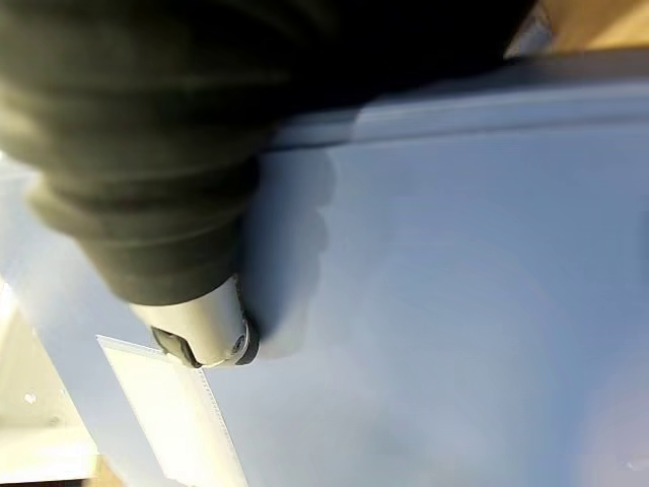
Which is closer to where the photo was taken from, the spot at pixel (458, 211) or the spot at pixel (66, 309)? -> spot at pixel (458, 211)
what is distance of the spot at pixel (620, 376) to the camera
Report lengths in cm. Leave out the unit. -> 11
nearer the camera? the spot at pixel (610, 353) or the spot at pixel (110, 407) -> spot at pixel (610, 353)
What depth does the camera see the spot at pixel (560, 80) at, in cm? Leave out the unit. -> 5
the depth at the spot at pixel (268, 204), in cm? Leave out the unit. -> 7
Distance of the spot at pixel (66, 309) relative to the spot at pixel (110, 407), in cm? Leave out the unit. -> 8
